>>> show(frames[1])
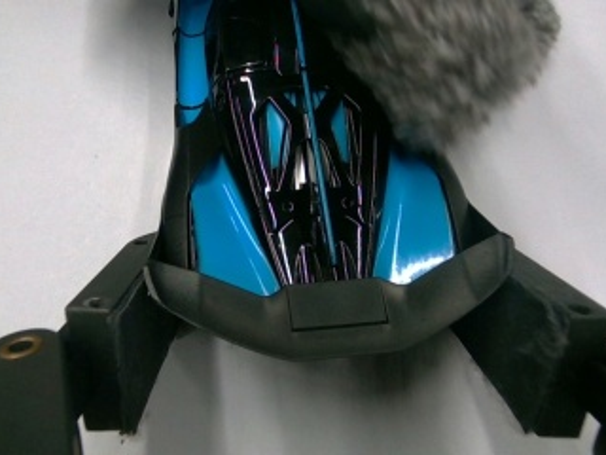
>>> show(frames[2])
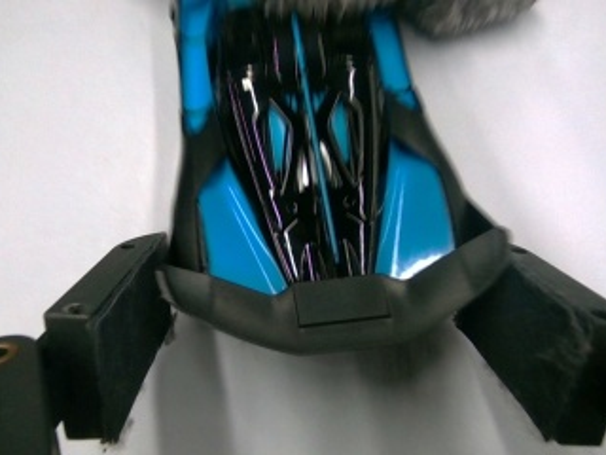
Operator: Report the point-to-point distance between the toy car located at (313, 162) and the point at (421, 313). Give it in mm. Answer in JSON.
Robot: {"result_mm": 36}
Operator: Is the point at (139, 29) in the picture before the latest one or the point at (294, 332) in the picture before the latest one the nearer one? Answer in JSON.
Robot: {"result": "point at (294, 332) in the picture before the latest one"}
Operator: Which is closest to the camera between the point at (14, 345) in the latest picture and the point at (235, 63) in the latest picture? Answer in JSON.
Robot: {"result": "point at (14, 345) in the latest picture"}
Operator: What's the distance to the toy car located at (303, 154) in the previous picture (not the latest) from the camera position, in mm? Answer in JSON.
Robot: {"result_mm": 78}
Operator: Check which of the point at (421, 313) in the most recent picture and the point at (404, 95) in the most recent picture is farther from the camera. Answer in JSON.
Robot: {"result": "point at (404, 95) in the most recent picture"}
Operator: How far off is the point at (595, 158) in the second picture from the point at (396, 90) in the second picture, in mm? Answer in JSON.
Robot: {"result_mm": 76}
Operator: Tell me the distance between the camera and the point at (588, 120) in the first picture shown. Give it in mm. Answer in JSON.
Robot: {"result_mm": 139}
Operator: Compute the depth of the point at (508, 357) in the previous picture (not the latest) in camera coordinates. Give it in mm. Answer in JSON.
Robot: {"result_mm": 75}
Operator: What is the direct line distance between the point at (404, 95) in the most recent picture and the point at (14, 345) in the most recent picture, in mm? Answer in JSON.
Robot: {"result_mm": 86}
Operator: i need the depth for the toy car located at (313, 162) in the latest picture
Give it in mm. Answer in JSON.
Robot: {"result_mm": 84}
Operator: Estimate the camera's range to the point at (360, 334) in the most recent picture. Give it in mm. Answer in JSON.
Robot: {"result_mm": 65}
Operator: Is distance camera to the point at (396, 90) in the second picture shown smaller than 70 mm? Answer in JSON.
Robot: {"result": false}
